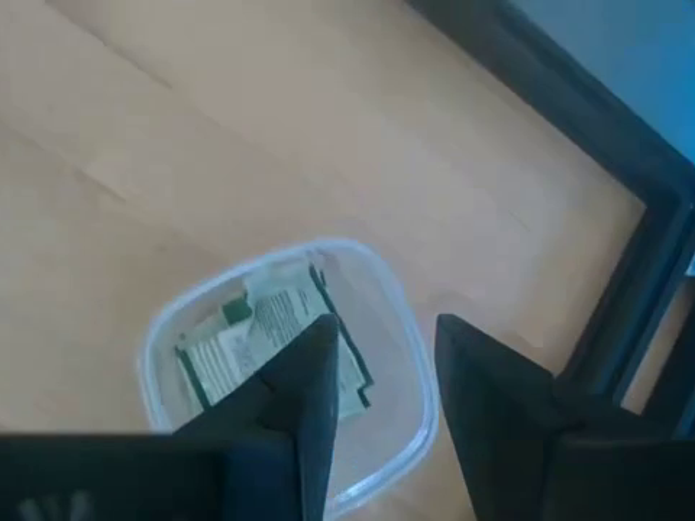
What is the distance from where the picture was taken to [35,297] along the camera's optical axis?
0.162 meters

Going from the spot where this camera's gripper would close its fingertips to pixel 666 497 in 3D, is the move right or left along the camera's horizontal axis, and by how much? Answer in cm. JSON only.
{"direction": "right", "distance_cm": 2.2}

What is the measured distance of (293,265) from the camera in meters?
0.186

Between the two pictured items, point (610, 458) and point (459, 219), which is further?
point (459, 219)

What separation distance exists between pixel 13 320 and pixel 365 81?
0.532 ft

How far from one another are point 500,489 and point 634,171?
0.692 ft

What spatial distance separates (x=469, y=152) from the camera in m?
0.214

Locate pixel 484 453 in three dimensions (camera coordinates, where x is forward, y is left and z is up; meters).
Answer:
(0.079, -0.023, -0.032)

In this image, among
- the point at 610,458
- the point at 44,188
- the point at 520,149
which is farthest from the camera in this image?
the point at 520,149

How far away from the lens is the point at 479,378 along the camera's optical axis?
7.9 centimetres

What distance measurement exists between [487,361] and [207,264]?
0.126 meters

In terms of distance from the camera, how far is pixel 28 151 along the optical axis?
0.166 metres

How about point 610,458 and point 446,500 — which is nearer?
point 610,458

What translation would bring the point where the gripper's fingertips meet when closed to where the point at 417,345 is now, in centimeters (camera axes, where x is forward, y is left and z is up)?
(9.8, -2.3, -1.9)

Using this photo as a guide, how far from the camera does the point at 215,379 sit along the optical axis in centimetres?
16.6

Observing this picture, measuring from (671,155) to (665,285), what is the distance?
6.4 cm

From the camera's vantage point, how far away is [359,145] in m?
0.198

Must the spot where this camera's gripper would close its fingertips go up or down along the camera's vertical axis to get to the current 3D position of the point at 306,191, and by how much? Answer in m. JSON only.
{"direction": "up", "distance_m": 0.046}

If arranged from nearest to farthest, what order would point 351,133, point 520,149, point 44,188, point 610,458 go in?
point 610,458, point 44,188, point 351,133, point 520,149

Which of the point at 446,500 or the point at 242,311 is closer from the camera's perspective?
the point at 242,311

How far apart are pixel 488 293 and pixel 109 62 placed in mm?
184

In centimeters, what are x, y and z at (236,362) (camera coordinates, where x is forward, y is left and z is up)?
(16.7, 4.0, -3.7)

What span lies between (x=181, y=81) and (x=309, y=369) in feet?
0.475

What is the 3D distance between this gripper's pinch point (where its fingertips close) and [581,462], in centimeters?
5.9

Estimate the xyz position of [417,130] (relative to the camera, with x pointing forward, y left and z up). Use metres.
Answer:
(0.206, -0.031, 0.057)

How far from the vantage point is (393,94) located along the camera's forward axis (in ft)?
0.663

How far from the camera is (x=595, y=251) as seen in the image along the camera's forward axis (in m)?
0.235
